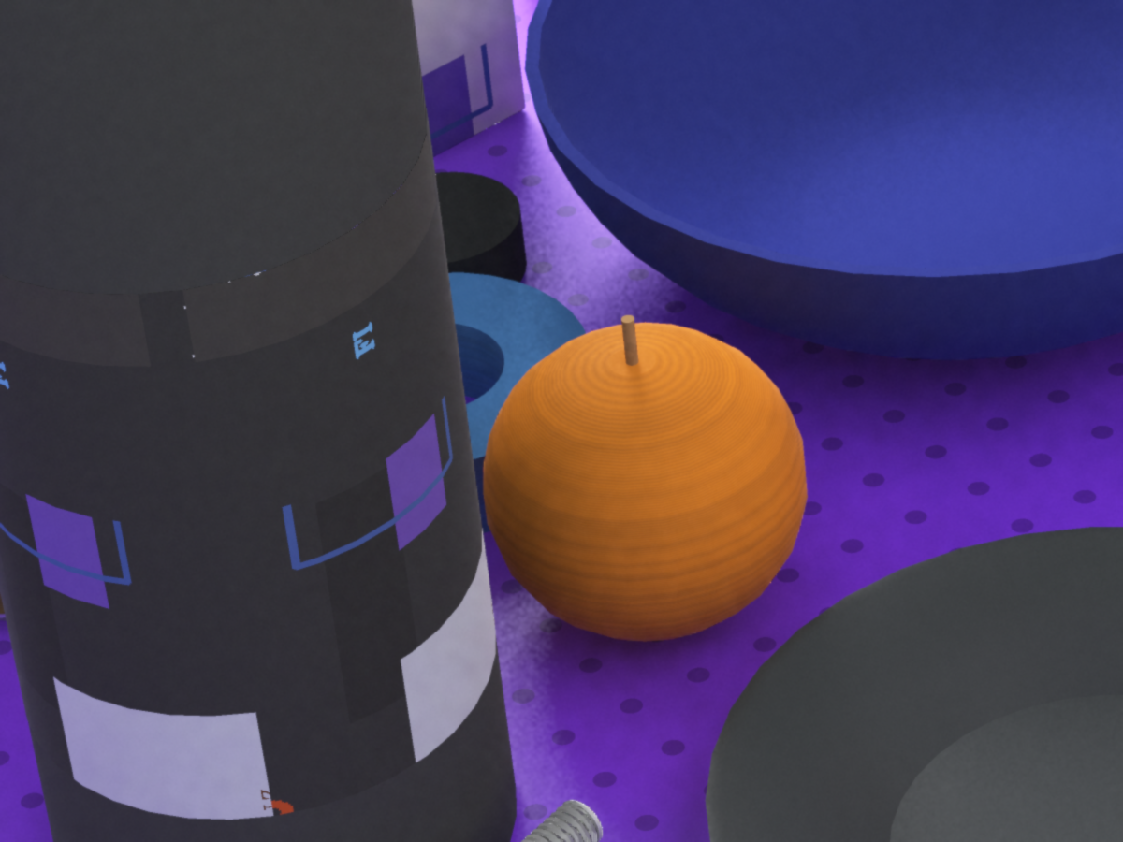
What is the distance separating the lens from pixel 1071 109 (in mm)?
1083

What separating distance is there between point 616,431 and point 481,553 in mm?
53

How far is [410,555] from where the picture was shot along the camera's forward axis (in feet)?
2.784

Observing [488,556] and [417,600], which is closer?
[417,600]

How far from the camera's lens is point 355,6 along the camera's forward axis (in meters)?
0.786

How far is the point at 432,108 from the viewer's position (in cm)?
109.3

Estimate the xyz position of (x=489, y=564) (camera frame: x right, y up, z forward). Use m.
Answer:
(-0.014, -0.029, 0.980)

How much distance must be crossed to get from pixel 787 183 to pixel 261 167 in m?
0.301

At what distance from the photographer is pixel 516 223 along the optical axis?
3.449 ft

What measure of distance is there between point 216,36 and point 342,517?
101mm

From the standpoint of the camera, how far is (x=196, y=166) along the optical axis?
2.566 feet

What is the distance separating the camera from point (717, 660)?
94.9cm

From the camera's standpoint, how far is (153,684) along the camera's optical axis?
848 millimetres

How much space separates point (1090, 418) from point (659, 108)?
13.3 centimetres

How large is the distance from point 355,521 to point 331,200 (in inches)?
2.54

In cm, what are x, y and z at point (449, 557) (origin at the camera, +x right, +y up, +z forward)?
(-2.0, -2.4, 86.0)

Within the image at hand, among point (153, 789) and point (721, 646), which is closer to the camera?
point (153, 789)

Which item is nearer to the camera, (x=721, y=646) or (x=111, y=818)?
(x=111, y=818)

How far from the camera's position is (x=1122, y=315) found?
3.197 ft

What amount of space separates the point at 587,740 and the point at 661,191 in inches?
6.50

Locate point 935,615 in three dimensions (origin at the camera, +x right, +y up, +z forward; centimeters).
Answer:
(7.2, -3.7, 93.1)
